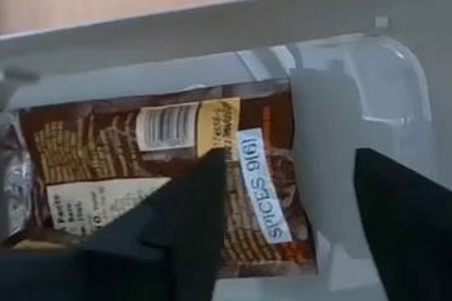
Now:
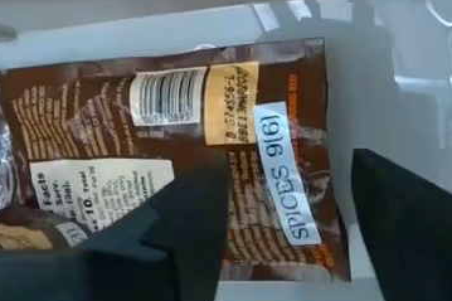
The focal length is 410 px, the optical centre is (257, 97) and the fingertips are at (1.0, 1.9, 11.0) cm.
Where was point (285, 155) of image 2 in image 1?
[261, 169]
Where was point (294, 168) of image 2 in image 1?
[269, 179]
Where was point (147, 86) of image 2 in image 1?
[150, 118]
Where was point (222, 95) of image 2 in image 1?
[211, 123]
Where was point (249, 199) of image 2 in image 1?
[234, 206]
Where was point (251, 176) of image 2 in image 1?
[235, 188]
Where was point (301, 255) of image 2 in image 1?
[276, 253]
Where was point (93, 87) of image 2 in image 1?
[105, 120]
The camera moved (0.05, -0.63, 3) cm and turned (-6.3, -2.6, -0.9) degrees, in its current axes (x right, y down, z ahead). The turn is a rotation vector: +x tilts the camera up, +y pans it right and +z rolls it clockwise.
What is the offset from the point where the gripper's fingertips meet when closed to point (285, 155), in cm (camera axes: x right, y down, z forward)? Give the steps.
In image 1: (261, 169)
Lens distortion: small
With the camera's turn undone = (261, 169) rotated by (6.3, 2.6, 0.9) degrees = (279, 123)
Disparity in y = 123 - 155 = -32 px
Pixels from centre = 123 - 97 = 26 px
Depth = (focal length * move down - pixels from centre * move ahead) / disparity = (410 * (-0.63) - 26 * 3) / (-32) = (-258.3 - 78) / (-32) = -336.3 / (-32) = 10.5 cm
Right of the camera = (x - centre x) * depth / focal length = (285 - 257) * 10.5 / 410 = 0.7 cm
Down from the camera = (y - centre y) * depth / focal length = (155 - 97) * 10.5 / 410 = 1.5 cm
From the fingertips = (right, down, depth) - fingertips = (0.7, 1.5, 10.5) - (1.0, 1.9, 11.0) = (-0.3, -0.4, -0.5) cm
Between the fingers? yes
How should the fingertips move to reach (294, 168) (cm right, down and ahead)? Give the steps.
In image 1: (269, 179)
Lens distortion: small
With the camera's turn undone = (269, 179) rotated by (6.3, 2.6, 0.9) degrees = (286, 133)
Disparity in y = 133 - 168 = -35 px
Pixels from centre = 133 - 97 = 36 px
Depth = (focal length * move down - pixels from centre * move ahead) / disparity = (410 * (-0.63) - 36 * 3) / (-35) = (-258.3 - 108) / (-35) = -366.3 / (-35) = 10.5 cm
Right of the camera = (x - centre x) * depth / focal length = (294 - 257) * 10.5 / 410 = 0.9 cm
Down from the camera = (y - centre y) * depth / focal length = (168 - 97) * 10.5 / 410 = 1.8 cm
From the fingertips = (right, down, depth) - fingertips = (0.9, 1.8, 10.5) - (1.0, 1.9, 11.0) = (-0.1, -0.1, -0.5) cm
Between the fingers? yes
